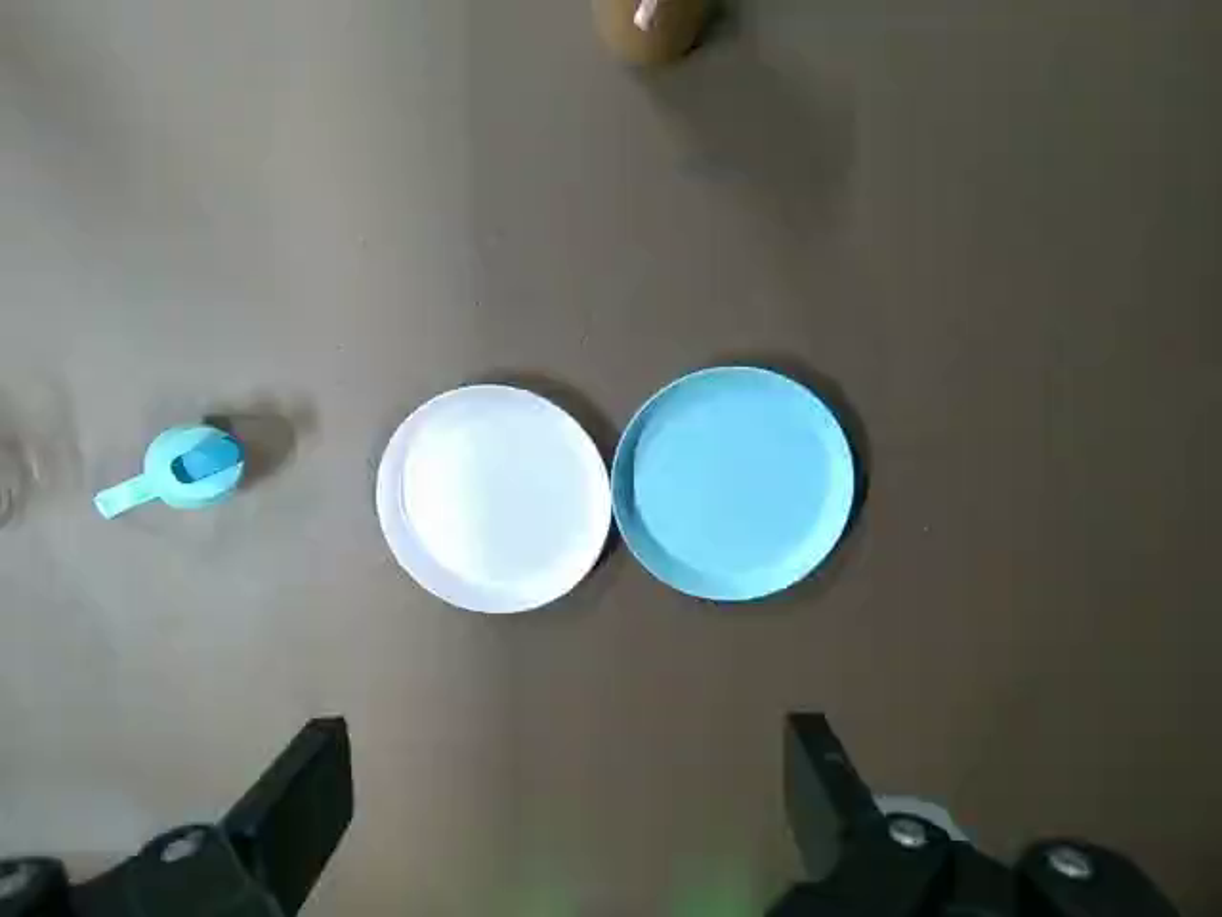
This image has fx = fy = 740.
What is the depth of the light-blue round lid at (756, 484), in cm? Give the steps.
Real size ≈ 18.4 cm
Edges: (613, 484), (854, 484)
Size in pixels = 854 - 613 = 241 px
Depth = focal length × real size / size in pixels = 740 × 18.4 / 241 = 56.5 cm
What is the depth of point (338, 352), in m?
0.575
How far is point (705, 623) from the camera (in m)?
0.606
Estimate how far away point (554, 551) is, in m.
0.596
